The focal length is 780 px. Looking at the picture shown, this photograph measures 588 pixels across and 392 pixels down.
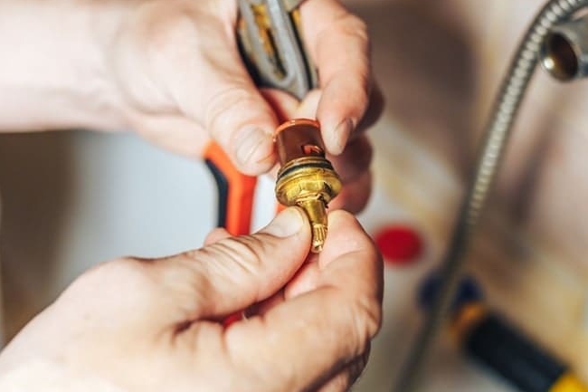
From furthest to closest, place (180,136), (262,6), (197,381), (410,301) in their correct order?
(410,301)
(180,136)
(262,6)
(197,381)

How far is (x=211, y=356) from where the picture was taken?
0.28 metres

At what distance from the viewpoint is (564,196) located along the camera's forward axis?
0.61 m

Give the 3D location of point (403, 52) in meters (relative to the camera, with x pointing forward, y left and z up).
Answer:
(0.71, -0.10, 0.13)

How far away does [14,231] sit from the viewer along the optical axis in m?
0.72

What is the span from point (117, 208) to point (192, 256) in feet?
1.46

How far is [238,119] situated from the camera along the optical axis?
403 millimetres

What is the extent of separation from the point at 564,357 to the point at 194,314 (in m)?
0.42

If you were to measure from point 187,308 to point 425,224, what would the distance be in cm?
48

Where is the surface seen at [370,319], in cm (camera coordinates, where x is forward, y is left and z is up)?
(30, -3, -5)

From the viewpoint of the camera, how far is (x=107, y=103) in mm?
542

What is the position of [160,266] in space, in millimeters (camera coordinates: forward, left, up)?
(294, 51, -27)

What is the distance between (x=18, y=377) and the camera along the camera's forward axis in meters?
0.28

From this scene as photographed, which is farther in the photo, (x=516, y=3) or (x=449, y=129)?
(x=449, y=129)

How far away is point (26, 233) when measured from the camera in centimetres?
71

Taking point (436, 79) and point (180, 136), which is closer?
point (180, 136)

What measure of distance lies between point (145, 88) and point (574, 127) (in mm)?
311

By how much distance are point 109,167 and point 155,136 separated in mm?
227

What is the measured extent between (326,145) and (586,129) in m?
0.27

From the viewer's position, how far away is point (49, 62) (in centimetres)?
53

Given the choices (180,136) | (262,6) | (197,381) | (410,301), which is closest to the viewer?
(197,381)

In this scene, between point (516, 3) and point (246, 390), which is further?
point (516, 3)

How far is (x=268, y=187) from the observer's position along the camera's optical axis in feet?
1.67
